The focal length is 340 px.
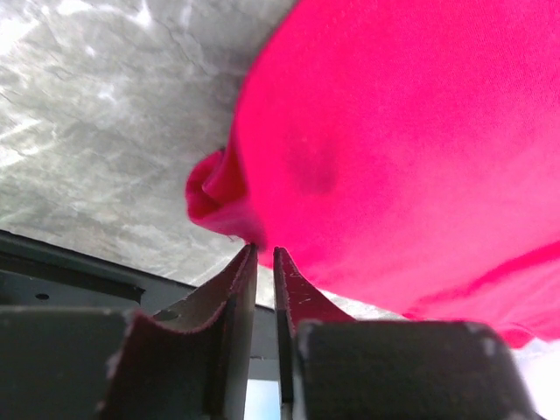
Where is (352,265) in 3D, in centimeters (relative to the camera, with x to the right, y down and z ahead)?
(4.7, 3.4, 22.0)

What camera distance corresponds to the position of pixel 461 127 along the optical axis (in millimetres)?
155

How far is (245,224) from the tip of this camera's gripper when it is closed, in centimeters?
2.2

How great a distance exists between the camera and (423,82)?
0.133 metres

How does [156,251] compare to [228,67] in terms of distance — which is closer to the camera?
[228,67]

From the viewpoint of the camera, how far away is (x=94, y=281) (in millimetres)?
188

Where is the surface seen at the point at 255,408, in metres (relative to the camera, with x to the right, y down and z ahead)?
(-0.032, 0.274, 0.475)

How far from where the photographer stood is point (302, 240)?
190 mm

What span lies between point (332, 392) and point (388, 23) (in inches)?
4.63

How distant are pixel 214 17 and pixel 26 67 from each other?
0.198 feet

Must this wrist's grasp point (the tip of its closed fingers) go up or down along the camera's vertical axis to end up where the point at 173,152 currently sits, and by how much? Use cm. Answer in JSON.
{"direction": "up", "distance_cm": 4.2}

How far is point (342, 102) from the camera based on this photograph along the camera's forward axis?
13.2cm

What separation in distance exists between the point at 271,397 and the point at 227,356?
1.384 feet

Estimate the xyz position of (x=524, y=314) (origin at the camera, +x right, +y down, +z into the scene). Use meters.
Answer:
(0.262, 0.109, 0.360)

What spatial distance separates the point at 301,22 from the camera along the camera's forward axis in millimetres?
107

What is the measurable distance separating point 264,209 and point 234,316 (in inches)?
3.14

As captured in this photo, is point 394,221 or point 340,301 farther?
point 340,301

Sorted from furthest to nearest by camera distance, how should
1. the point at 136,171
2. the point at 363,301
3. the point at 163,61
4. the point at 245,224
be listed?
the point at 363,301, the point at 245,224, the point at 136,171, the point at 163,61

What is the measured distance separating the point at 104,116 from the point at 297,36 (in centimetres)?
7.3

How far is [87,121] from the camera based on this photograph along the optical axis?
4.79 inches

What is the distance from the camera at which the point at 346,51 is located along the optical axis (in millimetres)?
117

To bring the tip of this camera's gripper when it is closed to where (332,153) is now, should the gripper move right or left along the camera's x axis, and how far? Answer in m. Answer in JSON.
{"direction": "right", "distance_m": 0.030}

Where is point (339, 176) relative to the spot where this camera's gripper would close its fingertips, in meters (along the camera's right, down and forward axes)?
(0.034, -0.034, 0.011)

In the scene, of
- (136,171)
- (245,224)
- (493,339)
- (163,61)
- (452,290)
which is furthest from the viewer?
(452,290)

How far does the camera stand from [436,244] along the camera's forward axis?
8.96 inches

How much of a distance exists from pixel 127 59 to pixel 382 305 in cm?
25.4
